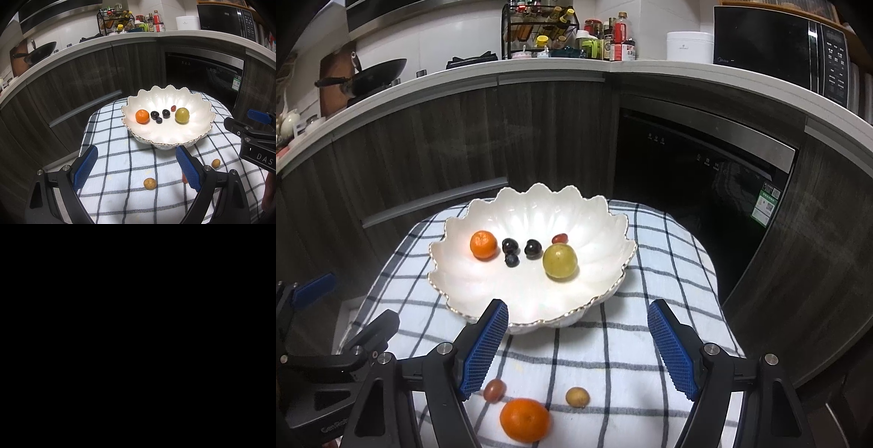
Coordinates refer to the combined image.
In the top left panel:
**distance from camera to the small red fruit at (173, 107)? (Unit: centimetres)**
36.9 cm

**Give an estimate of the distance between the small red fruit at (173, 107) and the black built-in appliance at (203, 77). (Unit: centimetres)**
39.7 cm

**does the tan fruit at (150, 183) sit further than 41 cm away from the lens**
no

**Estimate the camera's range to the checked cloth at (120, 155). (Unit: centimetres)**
26.8 cm

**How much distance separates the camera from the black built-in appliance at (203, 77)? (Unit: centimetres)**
53.6 cm

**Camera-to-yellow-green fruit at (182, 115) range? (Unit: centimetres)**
30.1 cm

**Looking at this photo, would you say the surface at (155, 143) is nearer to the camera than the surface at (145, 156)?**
yes

